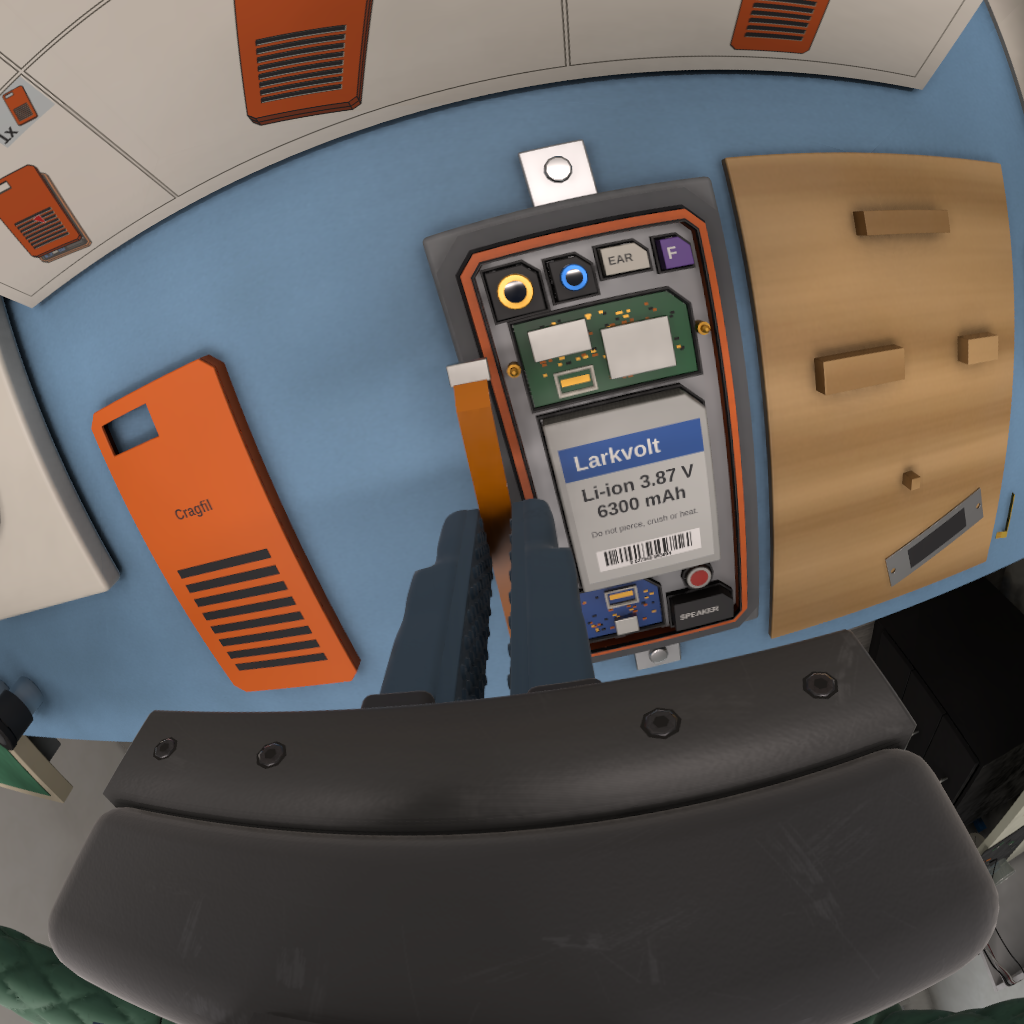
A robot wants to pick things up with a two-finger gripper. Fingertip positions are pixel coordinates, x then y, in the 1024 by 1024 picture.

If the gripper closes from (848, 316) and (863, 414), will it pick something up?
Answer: Yes

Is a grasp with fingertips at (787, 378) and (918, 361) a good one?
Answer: Yes

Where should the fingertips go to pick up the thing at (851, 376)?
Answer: [[855, 323], [859, 409]]

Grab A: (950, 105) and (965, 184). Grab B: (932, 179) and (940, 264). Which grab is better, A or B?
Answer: B

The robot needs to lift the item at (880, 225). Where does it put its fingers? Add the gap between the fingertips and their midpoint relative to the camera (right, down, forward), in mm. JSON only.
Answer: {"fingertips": [[893, 183], [905, 259]], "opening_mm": 33, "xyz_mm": [159, -119, 150]}

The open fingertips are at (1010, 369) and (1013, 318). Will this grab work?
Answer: No

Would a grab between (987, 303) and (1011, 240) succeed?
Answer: No

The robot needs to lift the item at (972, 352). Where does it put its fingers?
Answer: [[973, 310], [973, 381]]

